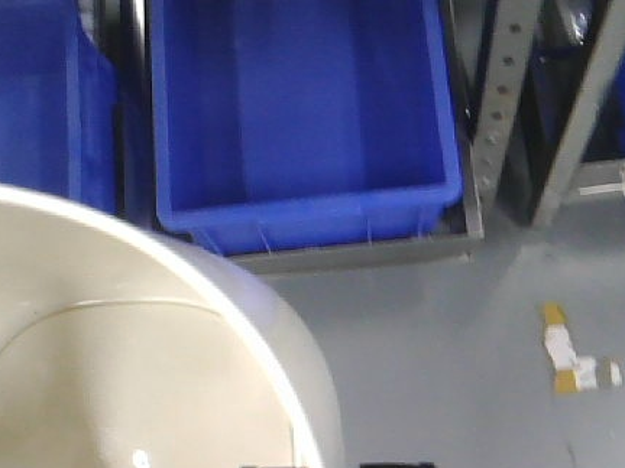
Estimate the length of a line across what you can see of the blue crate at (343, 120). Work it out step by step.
Physical size ~ 37.3 cm
Opposite edges: (155, 128), (451, 116)
Apparent size = sqrt((451 - 155)**2 + (128 - 116)**2) = 296 px
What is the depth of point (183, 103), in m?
1.00
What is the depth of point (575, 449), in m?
1.02
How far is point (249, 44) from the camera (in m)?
1.13
